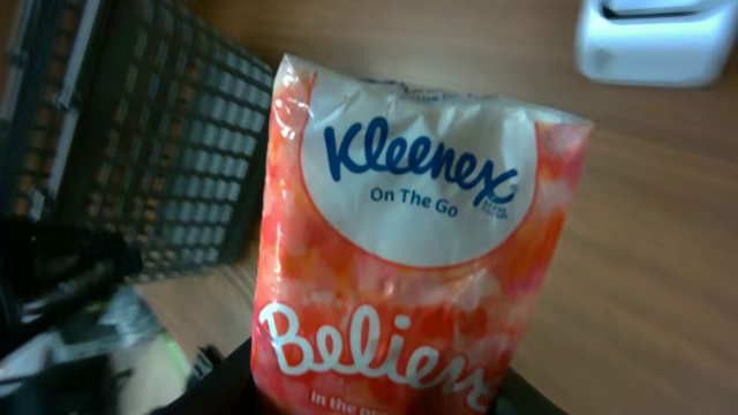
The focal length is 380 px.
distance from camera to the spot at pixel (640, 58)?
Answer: 28.6 centimetres
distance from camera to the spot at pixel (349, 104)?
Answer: 5.9 centimetres
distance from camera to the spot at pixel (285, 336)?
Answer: 6.5 centimetres
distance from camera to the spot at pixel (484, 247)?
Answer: 6.1 centimetres
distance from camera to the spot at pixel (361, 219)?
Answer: 6.1 centimetres
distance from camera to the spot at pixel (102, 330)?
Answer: 188.0 centimetres
